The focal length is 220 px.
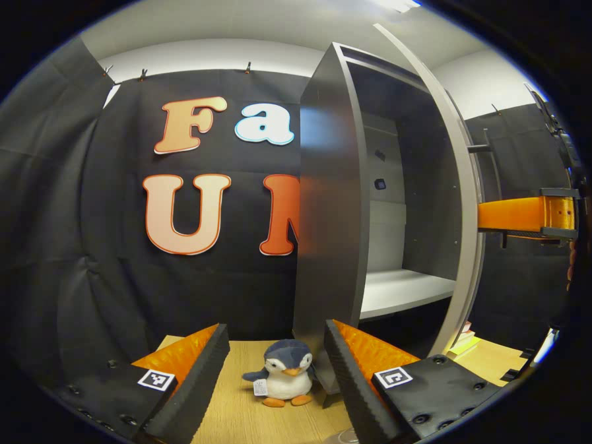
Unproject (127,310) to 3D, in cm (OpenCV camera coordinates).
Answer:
(-61.4, 37.0, 52.5)

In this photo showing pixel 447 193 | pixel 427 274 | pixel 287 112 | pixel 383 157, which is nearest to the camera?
pixel 447 193

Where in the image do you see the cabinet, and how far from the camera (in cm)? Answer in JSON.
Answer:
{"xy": [327, 207], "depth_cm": 37.7}

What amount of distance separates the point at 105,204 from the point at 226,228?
466 millimetres

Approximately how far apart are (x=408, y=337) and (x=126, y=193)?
1.09m

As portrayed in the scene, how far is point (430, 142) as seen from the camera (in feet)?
1.62

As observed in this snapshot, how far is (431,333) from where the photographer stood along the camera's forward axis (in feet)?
1.36

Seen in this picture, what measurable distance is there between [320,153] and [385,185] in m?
0.30

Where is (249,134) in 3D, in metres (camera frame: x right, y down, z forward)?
(-0.161, -0.359, 0.689)

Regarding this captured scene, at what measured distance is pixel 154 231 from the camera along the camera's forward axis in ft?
1.88

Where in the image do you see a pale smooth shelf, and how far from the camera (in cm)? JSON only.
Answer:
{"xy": [403, 289], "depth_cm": 37.7}

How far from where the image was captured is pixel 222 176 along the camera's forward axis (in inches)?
24.94

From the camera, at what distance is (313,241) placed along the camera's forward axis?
0.44m

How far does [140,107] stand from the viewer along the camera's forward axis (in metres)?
0.57

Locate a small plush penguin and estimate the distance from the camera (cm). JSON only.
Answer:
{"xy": [282, 381], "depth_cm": 30.4}

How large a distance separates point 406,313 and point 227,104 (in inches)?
41.82

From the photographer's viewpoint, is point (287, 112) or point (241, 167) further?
point (287, 112)

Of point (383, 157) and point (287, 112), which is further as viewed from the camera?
point (287, 112)

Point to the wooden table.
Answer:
(241, 425)

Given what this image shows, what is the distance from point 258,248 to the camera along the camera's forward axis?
0.65 meters

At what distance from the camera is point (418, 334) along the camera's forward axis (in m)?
0.46
